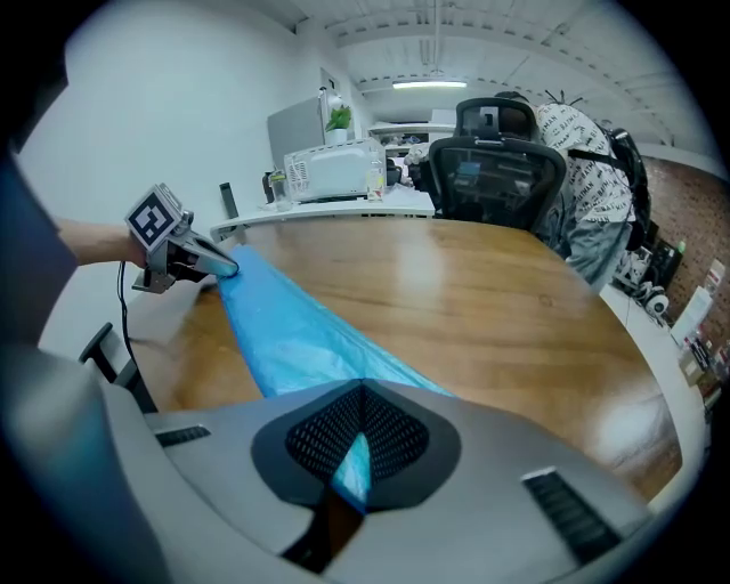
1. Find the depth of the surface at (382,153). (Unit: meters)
approx. 0.712 meters
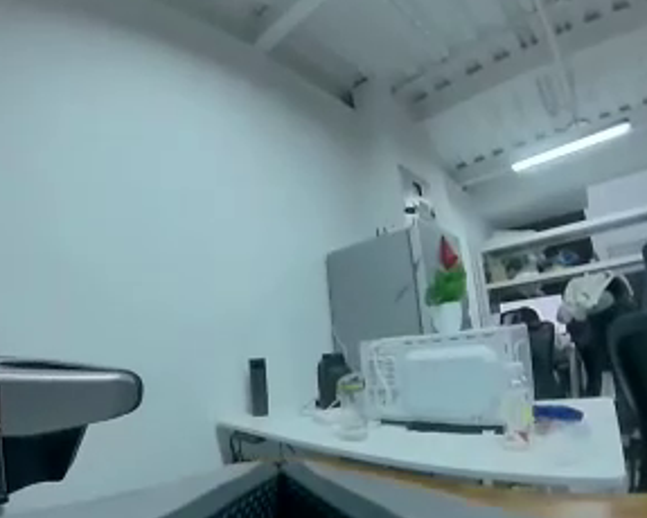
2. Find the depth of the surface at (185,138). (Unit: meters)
approx. 1.311 meters
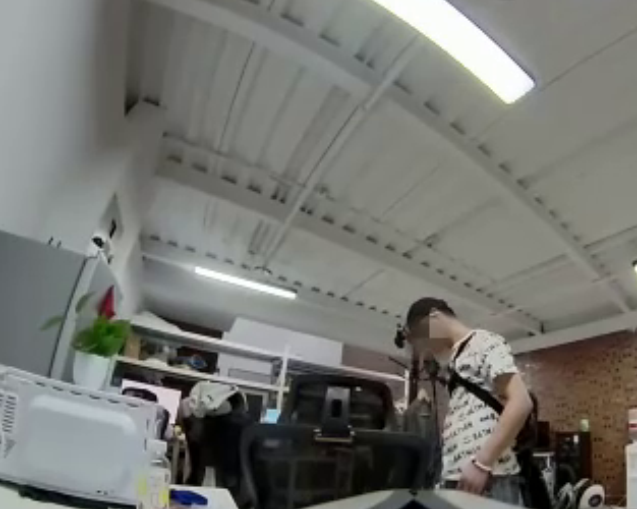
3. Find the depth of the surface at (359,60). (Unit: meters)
approx. 1.692 meters
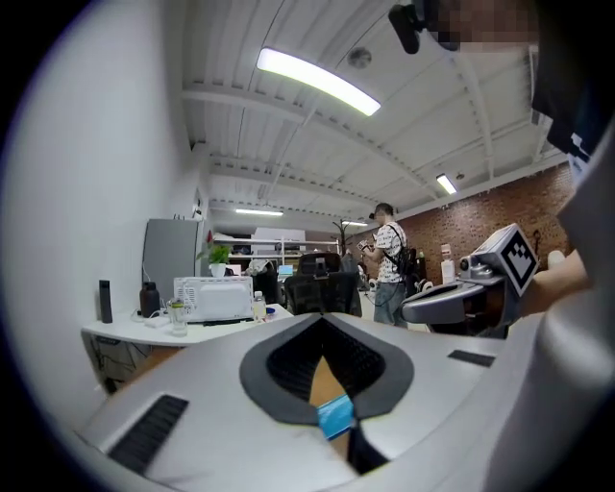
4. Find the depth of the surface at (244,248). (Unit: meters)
approx. 3.465 meters
